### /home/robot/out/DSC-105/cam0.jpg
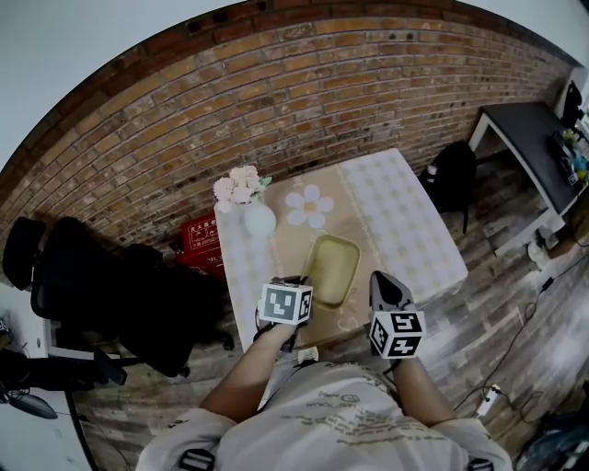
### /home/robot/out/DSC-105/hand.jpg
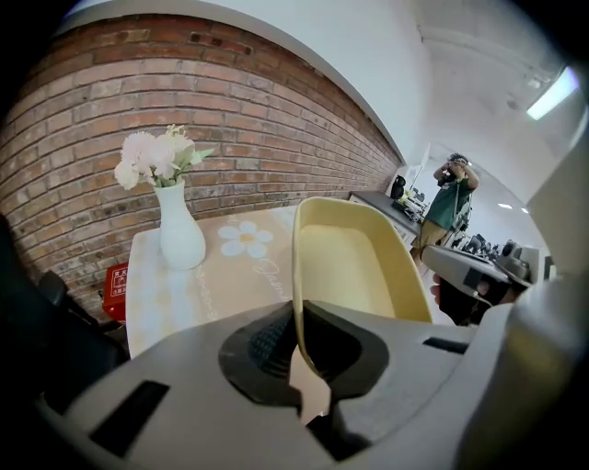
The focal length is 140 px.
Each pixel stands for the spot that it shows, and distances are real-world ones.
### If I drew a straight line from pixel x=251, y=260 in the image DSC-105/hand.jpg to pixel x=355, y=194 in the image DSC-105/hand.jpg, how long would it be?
137.0 cm

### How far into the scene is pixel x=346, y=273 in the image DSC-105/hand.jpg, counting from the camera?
15.7 cm

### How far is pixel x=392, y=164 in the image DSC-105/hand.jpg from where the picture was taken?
184.3 cm

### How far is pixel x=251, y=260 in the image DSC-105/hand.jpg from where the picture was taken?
36.8 cm

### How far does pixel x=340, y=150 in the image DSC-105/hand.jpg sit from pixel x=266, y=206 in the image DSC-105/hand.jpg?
70.1 cm

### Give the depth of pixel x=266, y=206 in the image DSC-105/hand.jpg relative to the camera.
80.3 cm

